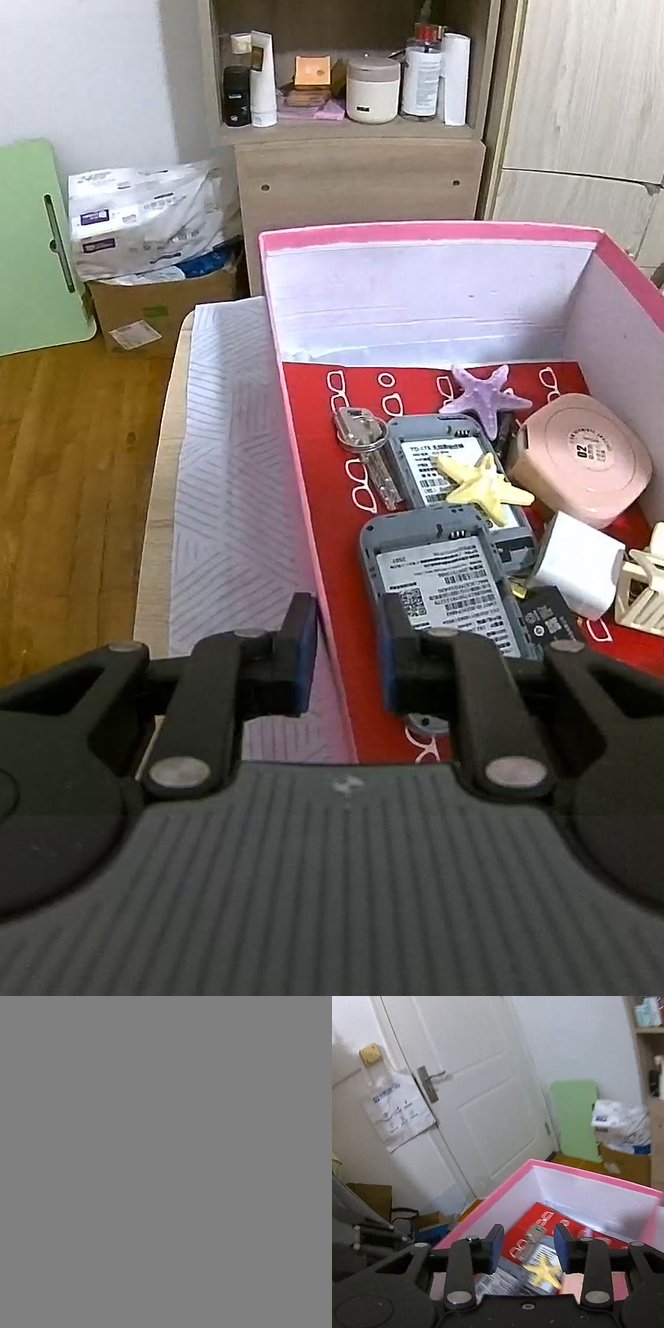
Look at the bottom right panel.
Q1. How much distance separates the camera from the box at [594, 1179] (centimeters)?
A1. 29.0

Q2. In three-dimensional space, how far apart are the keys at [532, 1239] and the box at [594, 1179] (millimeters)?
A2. 125

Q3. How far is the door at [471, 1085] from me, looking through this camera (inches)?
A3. 50.3

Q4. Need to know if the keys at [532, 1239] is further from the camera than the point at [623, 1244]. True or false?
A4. true

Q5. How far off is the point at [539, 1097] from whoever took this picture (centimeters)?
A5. 162.4

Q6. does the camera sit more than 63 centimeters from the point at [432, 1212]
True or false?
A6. true

